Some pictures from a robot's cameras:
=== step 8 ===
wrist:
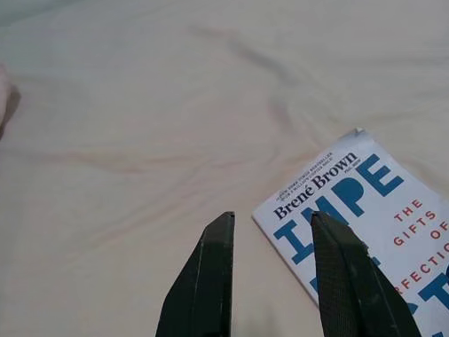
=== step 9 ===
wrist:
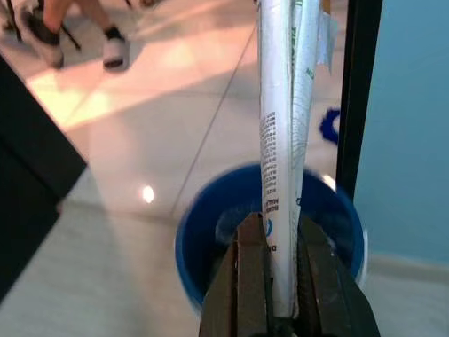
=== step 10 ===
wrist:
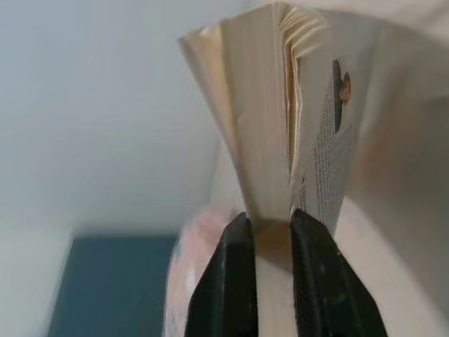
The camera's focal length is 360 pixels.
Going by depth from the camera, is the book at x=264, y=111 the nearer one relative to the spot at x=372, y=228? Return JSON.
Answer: {"estimate": true}
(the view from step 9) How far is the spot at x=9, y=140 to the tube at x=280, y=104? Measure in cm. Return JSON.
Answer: {"estimate_cm": 94.3}
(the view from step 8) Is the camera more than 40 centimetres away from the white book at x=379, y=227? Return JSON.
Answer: {"estimate": false}
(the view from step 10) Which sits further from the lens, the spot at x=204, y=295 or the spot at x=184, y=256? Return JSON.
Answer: {"estimate": "spot at x=184, y=256"}
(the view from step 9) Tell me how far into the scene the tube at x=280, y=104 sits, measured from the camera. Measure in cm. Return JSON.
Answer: {"estimate_cm": 8.7}
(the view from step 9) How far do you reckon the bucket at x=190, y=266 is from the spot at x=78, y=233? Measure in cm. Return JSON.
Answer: {"estimate_cm": 53.4}
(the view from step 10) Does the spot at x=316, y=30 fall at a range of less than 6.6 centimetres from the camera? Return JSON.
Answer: {"estimate": false}
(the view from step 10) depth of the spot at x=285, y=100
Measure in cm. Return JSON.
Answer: {"estimate_cm": 9.5}
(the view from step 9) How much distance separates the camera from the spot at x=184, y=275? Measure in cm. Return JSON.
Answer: {"estimate_cm": 51.0}
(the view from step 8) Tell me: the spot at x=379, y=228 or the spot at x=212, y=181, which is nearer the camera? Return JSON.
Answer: {"estimate": "spot at x=379, y=228"}
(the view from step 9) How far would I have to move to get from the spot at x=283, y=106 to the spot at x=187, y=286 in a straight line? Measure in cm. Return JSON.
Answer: {"estimate_cm": 45.3}
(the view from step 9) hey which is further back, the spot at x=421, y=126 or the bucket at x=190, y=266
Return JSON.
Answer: {"estimate": "bucket at x=190, y=266"}
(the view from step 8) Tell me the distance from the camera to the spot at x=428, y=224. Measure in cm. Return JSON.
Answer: {"estimate_cm": 29.4}
